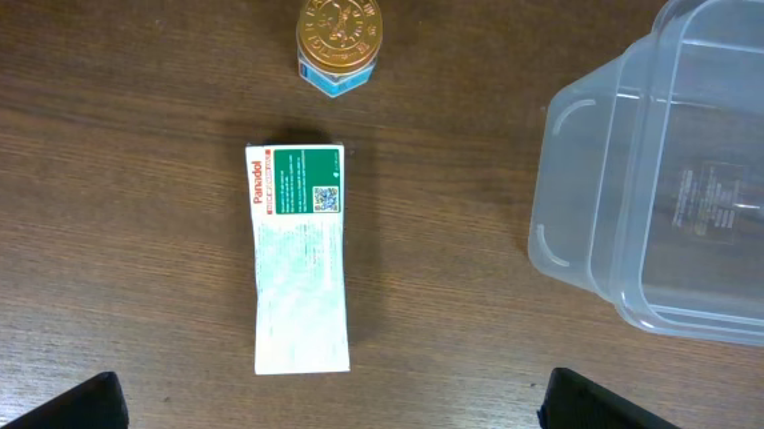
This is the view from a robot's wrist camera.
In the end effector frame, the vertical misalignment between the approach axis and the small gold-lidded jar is 0.07 meters up.
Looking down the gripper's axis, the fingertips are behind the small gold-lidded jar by 0.15 meters.
